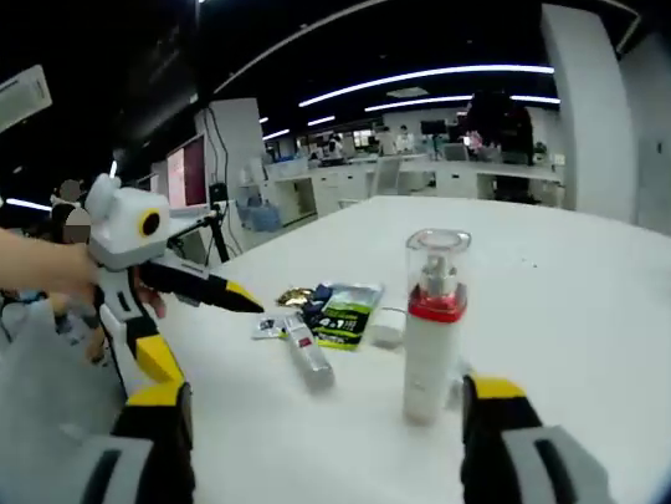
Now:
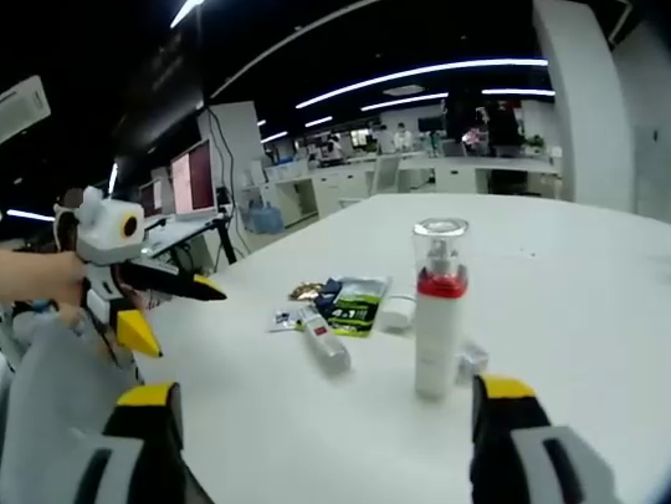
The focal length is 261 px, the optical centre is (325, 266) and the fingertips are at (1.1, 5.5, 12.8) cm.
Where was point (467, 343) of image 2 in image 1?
[461, 365]
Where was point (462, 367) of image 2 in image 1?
[455, 390]
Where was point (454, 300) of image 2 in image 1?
[449, 324]
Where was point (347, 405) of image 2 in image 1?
[331, 424]
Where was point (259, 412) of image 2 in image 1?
[235, 426]
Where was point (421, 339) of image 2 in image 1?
[413, 361]
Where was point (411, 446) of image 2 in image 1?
[395, 473]
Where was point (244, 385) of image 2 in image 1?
[223, 396]
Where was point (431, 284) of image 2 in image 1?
[425, 305]
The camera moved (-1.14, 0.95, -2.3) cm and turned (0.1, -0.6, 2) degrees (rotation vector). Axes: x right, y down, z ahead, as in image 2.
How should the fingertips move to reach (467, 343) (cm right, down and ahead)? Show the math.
Same point in image 1: (461, 365)
Lens distortion: too large to triangulate
Depth ≈ 24.0 cm
Right of the camera ≈ 15.1 cm
Down from the camera ≈ 8.3 cm
From the fingertips = (right, down, depth) − fingertips = (15.1, 8.3, 24.0) − (1.1, 5.5, 12.8) = (14.0, 2.8, 11.2) cm
If I closed now, would that point be between the fingertips? no
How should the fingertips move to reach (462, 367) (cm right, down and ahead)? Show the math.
Same point in image 1: (455, 390)
Lens distortion: too large to triangulate
Depth ≈ 22.8 cm
Right of the camera ≈ 14.2 cm
Down from the camera ≈ 10.5 cm
From the fingertips = (right, down, depth) − fingertips = (14.2, 10.5, 22.8) − (1.1, 5.5, 12.8) = (13.1, 5.0, 10.0) cm
If I closed now, would that point be between the fingertips? no
